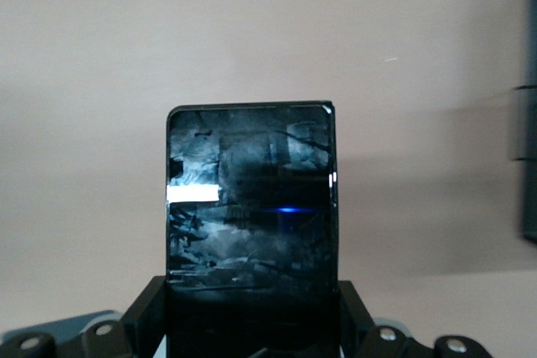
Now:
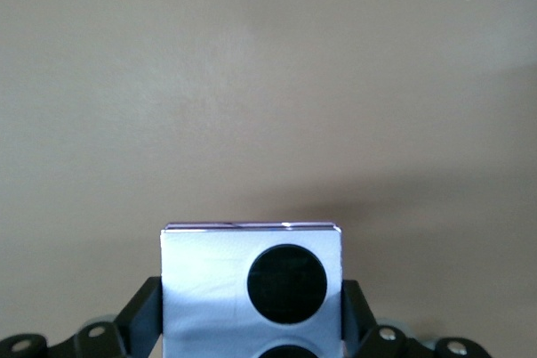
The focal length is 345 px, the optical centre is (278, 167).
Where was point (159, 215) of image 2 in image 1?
[161, 189]
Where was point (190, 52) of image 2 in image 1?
[192, 78]
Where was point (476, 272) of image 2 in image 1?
[377, 250]
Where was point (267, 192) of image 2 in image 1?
hidden
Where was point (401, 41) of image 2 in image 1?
[339, 85]
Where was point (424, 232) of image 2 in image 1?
[343, 219]
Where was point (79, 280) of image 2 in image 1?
[101, 228]
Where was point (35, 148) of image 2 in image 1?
[78, 134]
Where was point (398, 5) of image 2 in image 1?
[340, 60]
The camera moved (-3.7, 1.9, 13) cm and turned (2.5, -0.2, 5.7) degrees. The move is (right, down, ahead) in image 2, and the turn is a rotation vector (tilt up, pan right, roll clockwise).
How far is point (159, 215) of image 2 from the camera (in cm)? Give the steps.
In image 1: (161, 189)
Lens distortion: small
Without the rotation = (161, 189) rotated by (-2.5, 0.2, -5.7) degrees = (165, 216)
Shift in x = 165 - 159 = 6 px, too small to triangulate
Depth by eye ≈ 30.1 cm
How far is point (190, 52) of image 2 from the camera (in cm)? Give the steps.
In image 1: (192, 78)
Lens distortion: small
Without the rotation = (192, 78) rotated by (-2.5, 0.2, -5.7) degrees = (187, 103)
Shift in y = 103 - 52 = 51 px
Pixels from centre = 103 - 167 = -64 px
Depth = (focal length × move down - pixels from centre × move ahead) / shift = (345 × 1.9 - (-64) × 13) / 51 = (655.5 - (-832)) / 51 = 1487.5 / 51 = 29.2 cm
